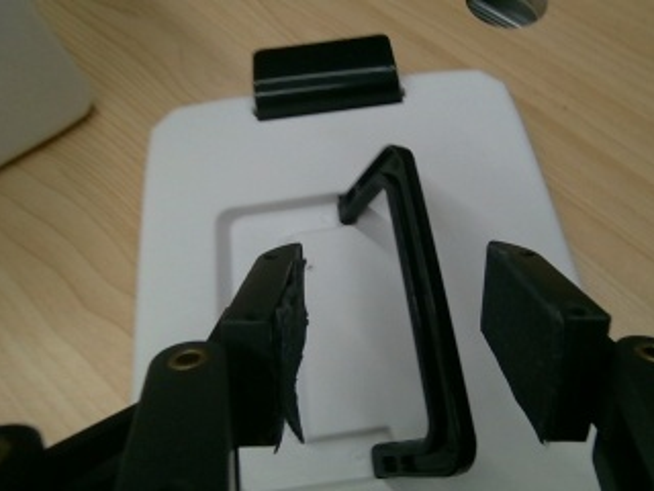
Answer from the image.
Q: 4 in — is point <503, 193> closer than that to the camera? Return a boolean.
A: false
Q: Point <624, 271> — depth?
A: Approximately 7.5 in.
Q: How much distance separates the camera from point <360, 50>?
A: I'd say 8.1 in.
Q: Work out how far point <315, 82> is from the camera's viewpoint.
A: Roughly 8.0 in.
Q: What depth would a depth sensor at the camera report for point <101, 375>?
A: 7.7 in.
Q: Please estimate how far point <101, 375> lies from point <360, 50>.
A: It's about 7.3 in.
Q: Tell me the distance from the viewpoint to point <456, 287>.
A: Looks like 7.1 in.
